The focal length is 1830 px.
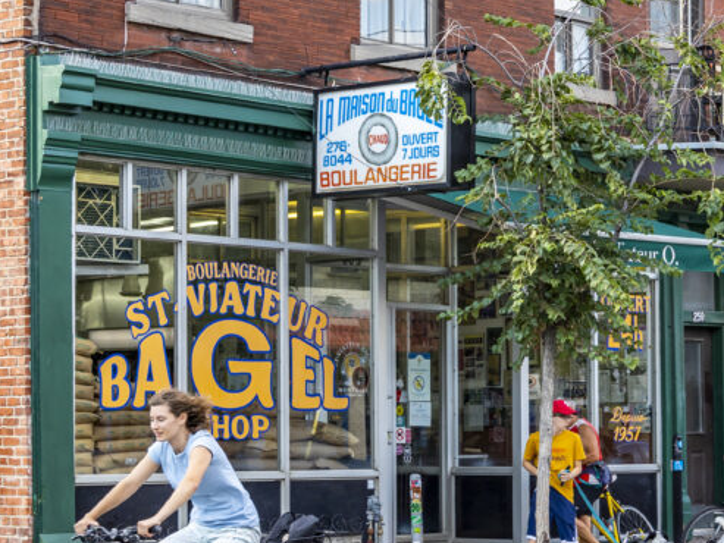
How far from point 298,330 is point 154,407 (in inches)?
254

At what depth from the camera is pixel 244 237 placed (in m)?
14.9

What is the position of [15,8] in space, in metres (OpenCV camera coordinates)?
(-2.53, -1.93, 13.61)

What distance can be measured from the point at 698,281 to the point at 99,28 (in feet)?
25.6

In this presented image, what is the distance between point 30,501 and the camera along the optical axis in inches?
525

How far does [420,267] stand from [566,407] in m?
2.06

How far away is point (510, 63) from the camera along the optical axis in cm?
1682

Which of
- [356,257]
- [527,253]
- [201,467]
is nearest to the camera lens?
[201,467]

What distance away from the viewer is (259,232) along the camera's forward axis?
1504 centimetres

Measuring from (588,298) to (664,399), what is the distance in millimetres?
5135

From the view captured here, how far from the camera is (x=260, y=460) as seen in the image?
14.9 meters

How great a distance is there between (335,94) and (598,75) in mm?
3916

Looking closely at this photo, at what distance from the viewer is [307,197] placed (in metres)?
15.4

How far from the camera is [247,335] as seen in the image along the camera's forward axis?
14.8 metres

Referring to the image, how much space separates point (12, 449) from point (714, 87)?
5973mm

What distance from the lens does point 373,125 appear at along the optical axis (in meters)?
14.4

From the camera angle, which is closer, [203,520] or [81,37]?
[203,520]

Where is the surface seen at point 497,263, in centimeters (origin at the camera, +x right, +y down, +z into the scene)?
(101, -6, 1372)

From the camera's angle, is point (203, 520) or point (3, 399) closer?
point (203, 520)

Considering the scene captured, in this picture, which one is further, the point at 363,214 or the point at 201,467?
the point at 363,214

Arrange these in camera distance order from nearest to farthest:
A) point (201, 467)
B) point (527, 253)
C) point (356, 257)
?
point (201, 467), point (527, 253), point (356, 257)

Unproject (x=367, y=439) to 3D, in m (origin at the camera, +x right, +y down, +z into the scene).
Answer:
(0.05, 1.44, 15.77)

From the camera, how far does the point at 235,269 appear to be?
14813 mm
